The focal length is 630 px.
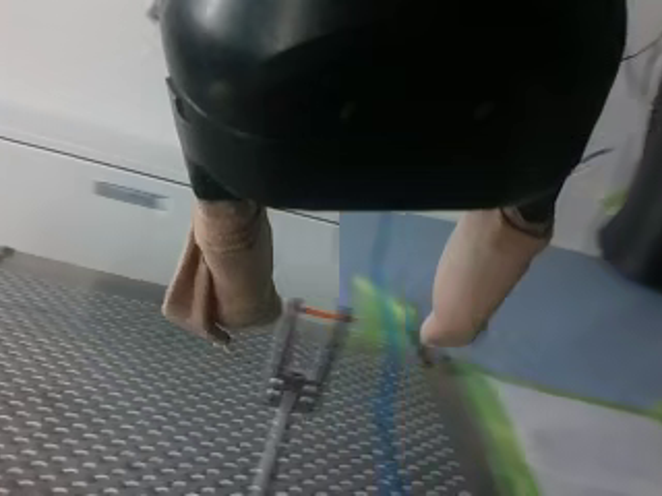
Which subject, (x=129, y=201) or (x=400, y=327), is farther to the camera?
(x=129, y=201)

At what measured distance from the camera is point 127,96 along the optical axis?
1.303m

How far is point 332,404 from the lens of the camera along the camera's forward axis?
578 mm

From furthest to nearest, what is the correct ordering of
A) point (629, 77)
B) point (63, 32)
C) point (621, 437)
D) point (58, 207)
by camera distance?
point (629, 77)
point (63, 32)
point (58, 207)
point (621, 437)

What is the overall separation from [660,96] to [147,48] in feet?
3.361

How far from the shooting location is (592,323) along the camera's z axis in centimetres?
101.9

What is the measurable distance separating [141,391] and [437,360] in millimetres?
374

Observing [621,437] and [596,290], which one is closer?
[621,437]

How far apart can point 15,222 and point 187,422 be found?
2.612ft

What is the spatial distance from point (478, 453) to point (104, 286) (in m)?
0.426

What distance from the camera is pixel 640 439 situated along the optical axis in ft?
2.360

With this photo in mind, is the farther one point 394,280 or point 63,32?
point 63,32

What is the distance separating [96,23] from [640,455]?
1194mm

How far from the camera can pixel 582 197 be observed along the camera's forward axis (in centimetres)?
144.1

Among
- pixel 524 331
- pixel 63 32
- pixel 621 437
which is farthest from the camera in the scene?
pixel 63 32

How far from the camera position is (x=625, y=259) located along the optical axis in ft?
4.054

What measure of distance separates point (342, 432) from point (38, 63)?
107.5cm

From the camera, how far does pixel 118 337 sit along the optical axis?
0.586 m

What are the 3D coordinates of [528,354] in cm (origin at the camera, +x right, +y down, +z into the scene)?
(26.9, 14.5, 85.7)

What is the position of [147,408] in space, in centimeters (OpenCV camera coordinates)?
(-14.5, 12.7, 49.2)

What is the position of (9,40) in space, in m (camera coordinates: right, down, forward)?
(-0.630, -0.407, 1.240)

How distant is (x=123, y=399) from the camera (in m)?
0.493

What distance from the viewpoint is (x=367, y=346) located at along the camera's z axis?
73.5 cm
